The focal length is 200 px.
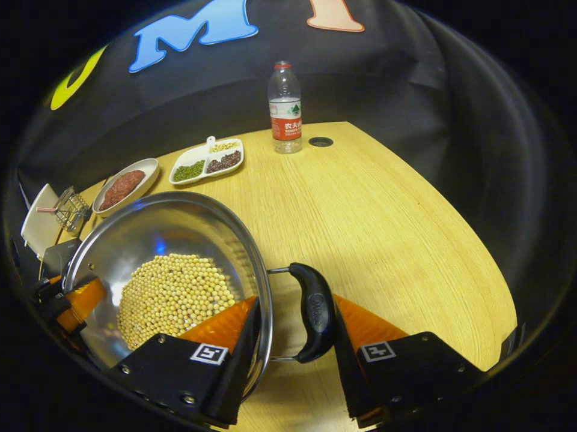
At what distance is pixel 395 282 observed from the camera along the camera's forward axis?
16.3cm

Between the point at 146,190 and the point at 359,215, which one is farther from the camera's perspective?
the point at 146,190

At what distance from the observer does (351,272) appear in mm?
179

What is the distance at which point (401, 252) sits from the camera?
0.187 metres

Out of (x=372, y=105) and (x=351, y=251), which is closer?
(x=351, y=251)

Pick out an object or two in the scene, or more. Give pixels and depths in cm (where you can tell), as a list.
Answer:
- water bottle [284, 108]
- steel pot [163, 228]: 19.4 cm

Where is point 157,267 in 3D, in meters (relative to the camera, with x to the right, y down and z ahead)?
(-0.158, 0.069, 0.188)

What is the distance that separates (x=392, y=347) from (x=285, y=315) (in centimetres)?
11.8

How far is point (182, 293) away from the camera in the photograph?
16.5 centimetres

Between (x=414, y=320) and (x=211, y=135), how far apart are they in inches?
22.83

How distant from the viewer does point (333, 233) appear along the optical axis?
0.217m

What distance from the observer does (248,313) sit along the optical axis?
0.342 feet

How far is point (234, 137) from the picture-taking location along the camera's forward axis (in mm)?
461

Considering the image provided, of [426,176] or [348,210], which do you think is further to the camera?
[426,176]

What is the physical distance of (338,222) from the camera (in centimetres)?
22.9

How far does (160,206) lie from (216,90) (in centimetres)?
38.2

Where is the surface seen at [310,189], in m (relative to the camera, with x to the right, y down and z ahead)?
(0.032, -0.043, 0.279)

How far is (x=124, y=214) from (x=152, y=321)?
14.6cm
